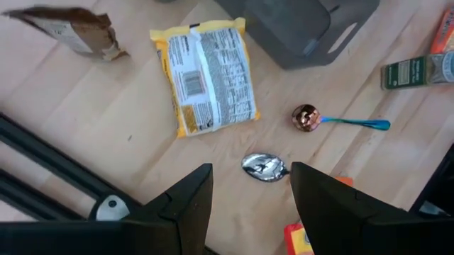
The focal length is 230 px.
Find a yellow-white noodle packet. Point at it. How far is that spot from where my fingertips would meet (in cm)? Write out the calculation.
Where the fingertips would meet: at (250, 170), depth ≈ 11.0 cm
Yellow-white noodle packet: at (206, 74), depth ≈ 28.6 cm
Forward = object depth − fingertip depth = 28.6 − 11.0 = 17.6 cm
Right of the fingertips ≈ -3.8 cm
Down from the fingertips ≈ -8.8 cm
Straight-line distance = √(forward² + right² + down²) = √(17.6² + (-3.8)² + (-8.8)²) = 20.0 cm
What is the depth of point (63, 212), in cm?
27.1
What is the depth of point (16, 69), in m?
0.27
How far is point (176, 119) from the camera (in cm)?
31.4
